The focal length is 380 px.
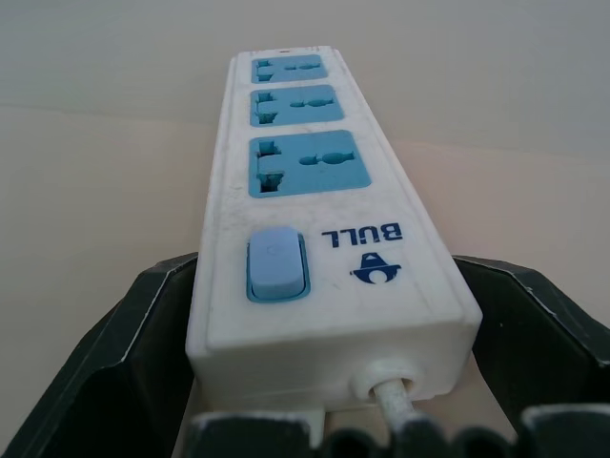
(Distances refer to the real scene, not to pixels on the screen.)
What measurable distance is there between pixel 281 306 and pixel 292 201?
31mm

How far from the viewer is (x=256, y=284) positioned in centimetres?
7.0

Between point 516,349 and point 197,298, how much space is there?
0.062m

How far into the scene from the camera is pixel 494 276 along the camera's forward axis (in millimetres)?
77

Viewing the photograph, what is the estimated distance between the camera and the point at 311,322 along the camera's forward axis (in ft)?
0.220

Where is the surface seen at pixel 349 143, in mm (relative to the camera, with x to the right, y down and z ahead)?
(14, -25, 111)

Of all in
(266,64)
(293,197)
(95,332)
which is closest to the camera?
(95,332)

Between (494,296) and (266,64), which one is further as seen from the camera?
(266,64)

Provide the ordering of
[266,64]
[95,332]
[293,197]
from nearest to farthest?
[95,332], [293,197], [266,64]

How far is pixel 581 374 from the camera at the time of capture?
2.30 inches

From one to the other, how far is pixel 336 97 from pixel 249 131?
3.7 centimetres

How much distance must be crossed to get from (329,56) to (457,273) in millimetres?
131

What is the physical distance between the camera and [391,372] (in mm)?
71

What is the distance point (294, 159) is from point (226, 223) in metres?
0.030

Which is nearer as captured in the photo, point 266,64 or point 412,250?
point 412,250

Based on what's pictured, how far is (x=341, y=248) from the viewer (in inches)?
3.16

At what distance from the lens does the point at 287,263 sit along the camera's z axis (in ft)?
0.243

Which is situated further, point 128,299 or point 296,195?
point 296,195

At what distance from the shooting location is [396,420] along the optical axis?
2.76 inches

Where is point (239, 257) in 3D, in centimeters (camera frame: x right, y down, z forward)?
(-1.3, 0.6, 7.9)

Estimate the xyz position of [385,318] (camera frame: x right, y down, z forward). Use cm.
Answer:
(1.5, 1.6, 6.7)

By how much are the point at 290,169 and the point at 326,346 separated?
52 mm

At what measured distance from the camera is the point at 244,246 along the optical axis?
3.21 inches
